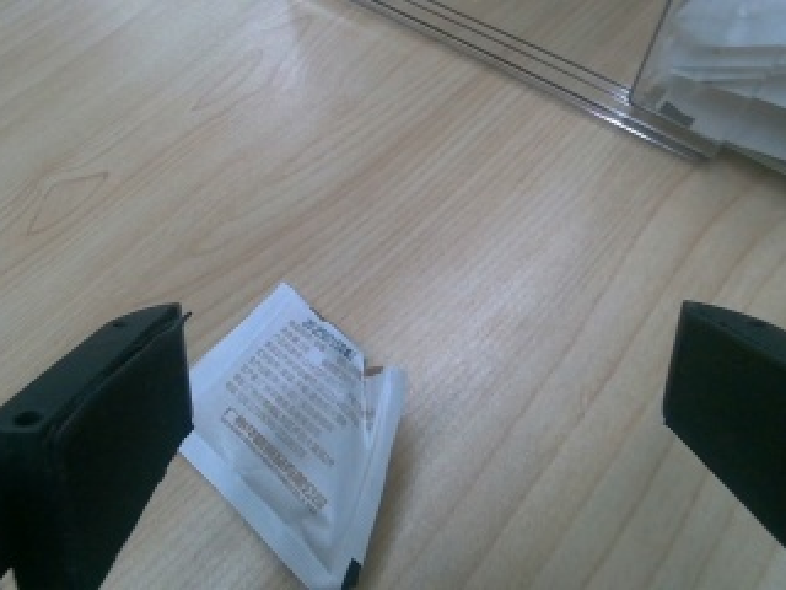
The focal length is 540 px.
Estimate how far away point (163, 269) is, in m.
0.16
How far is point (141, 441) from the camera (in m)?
0.08
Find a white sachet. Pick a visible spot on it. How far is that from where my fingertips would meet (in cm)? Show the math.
Where the fingertips would meet: at (414, 330), depth ≈ 11.4 cm
White sachet: at (291, 426), depth ≈ 12.6 cm
Forward = object depth - fingertip depth = 12.6 - 11.4 = 1.2 cm
Right of the fingertips ≈ -2.8 cm
Down from the fingertips ≈ 2.3 cm
Straight-line distance = √(forward² + right² + down²) = √(1.2² + (-2.8)² + 2.3²) = 3.8 cm
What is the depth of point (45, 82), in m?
0.20
